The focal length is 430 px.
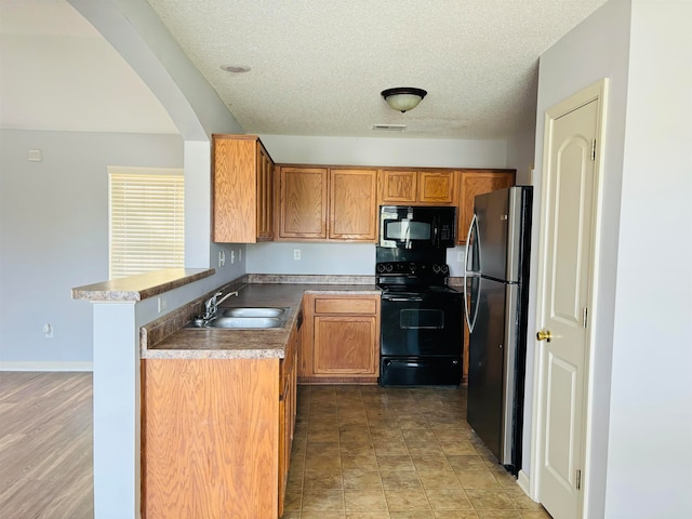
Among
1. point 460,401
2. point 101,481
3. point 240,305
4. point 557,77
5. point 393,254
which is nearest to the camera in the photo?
point 101,481

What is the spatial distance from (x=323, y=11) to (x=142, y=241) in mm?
3337

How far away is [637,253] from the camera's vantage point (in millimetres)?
1667

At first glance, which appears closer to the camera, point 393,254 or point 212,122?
point 212,122

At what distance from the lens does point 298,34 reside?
221 centimetres

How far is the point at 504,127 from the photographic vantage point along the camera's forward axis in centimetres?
403

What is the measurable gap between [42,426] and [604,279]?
3.66 metres

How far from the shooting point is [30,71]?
3379 mm

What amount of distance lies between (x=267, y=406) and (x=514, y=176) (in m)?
3.51

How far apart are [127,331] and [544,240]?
204cm

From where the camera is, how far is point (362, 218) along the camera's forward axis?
4.30 m

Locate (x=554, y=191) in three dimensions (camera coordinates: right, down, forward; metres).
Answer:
(1.06, -0.34, 2.18)

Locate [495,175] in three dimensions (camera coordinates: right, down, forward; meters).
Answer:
(1.50, -0.84, 4.32)

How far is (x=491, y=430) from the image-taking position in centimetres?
271

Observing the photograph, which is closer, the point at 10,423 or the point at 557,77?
the point at 557,77

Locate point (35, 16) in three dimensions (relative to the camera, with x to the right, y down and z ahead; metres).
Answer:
(-1.85, -1.45, 2.57)

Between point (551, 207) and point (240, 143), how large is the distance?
6.88 feet

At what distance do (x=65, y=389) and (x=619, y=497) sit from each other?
415cm

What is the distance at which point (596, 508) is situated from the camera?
5.84 ft

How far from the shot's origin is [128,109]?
394cm

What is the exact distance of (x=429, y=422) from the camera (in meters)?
3.33

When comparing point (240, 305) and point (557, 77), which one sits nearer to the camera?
point (557, 77)

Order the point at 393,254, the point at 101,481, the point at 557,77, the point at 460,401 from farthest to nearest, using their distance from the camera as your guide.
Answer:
the point at 393,254 → the point at 460,401 → the point at 557,77 → the point at 101,481
